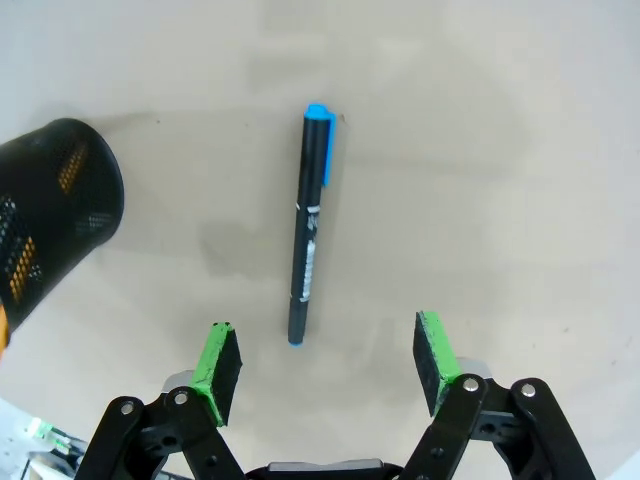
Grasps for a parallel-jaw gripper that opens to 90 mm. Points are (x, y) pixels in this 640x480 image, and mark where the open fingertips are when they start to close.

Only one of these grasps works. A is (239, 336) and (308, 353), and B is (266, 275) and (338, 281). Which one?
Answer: B

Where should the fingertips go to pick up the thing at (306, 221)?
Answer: [[273, 236], [338, 245]]

